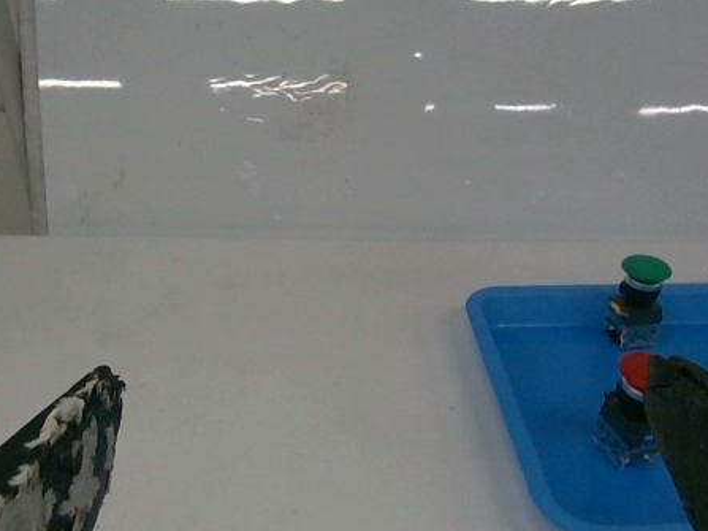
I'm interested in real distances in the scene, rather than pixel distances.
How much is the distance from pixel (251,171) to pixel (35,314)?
About 27.5 centimeters.

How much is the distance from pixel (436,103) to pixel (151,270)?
About 36.1 centimeters.

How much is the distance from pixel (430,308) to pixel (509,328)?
About 7.6 centimeters.

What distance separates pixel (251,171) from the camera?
About 73.3 centimeters.

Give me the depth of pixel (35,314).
About 59.6 centimeters.

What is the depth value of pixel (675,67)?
About 70.6 centimeters.

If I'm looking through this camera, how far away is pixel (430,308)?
About 61.0 centimeters.

